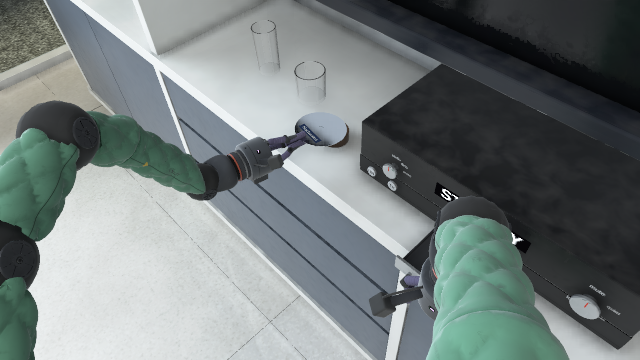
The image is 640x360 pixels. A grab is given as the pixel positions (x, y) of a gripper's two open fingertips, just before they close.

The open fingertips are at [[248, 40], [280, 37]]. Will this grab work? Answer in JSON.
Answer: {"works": true}

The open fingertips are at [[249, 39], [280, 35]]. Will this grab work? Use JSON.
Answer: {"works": true}

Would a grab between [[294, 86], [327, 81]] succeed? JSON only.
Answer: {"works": true}

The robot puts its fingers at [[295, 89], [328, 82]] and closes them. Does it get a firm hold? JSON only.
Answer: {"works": true}

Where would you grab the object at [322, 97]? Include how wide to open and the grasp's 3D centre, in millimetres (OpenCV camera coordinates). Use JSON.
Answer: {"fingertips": [[295, 88], [328, 84]], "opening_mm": 86, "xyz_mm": [-21, -242, 1229]}

